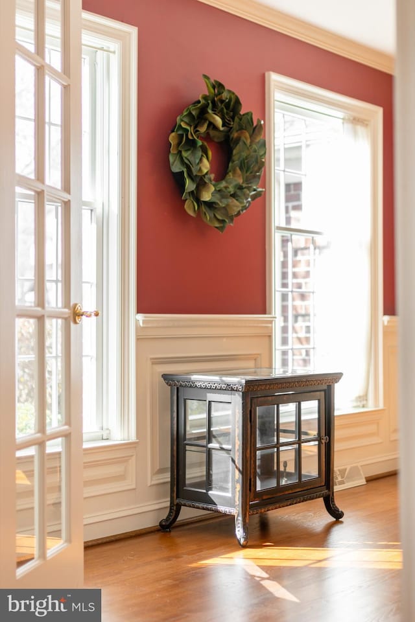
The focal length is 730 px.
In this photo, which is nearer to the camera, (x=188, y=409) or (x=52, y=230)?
(x=52, y=230)

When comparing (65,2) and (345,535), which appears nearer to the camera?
(65,2)

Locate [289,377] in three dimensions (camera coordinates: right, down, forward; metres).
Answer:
(0.42, 0.34, 3.76)

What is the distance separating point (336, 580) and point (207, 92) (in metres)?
2.73

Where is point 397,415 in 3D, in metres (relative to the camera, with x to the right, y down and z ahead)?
(1.44, 0.79, 5.50)

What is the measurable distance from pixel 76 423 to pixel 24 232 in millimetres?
706

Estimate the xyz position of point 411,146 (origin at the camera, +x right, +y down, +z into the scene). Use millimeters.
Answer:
(328, -265, 1169)

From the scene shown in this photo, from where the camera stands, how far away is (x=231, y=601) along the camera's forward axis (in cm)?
281

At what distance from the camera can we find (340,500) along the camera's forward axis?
14.9ft

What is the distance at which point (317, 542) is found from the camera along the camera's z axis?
361 cm

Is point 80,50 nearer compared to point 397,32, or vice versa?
point 397,32

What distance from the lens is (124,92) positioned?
379 centimetres

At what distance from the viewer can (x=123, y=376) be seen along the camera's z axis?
151 inches

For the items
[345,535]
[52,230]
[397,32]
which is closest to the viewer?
[397,32]

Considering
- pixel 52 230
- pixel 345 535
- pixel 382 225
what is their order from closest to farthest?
pixel 52 230 → pixel 345 535 → pixel 382 225

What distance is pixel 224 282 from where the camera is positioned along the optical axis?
434 centimetres

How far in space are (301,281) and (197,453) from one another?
1.98m

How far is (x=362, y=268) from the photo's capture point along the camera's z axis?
212 inches

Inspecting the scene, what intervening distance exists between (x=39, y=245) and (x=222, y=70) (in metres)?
2.42

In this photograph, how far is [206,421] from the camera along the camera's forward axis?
3.71m

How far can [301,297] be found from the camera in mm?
6039

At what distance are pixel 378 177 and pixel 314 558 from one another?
311 centimetres

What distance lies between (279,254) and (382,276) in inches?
32.7
